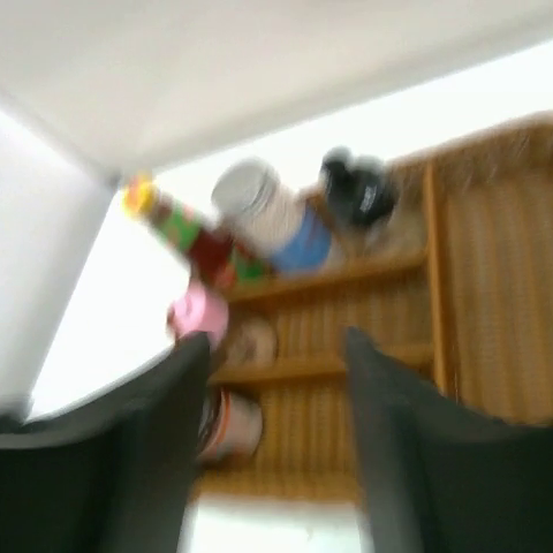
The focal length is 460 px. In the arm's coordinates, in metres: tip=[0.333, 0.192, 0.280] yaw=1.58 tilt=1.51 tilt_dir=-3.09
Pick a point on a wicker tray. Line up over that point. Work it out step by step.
Wicker tray: pixel (522, 305)
Going straight down, the gripper lands at: (472, 477)
Gap right in the image ≈ 0.069 m
Gap up in the image ≈ 0.119 m
Image right, in the arm's axes = (cos(yaw), sin(yaw)) = (cos(1.58), sin(1.58)) = (-0.009, 1.000)
Image up, in the arm's axes = (-sin(yaw), cos(yaw)) = (-1.000, -0.009)
Move = gap right · image right + gap up · image up = 0.069 · (-0.009, 1.000) + 0.119 · (-1.000, -0.009) = (-0.120, 0.068) m
Goal = tip + move = (0.333, 0.192) + (-0.120, 0.068) = (0.213, 0.260) m
Distance to move = √((-0.120)² + 0.068²) = 0.138 m
Lined up before the move (within 0.02 m)? 0.138 ≥ 0.02, so no
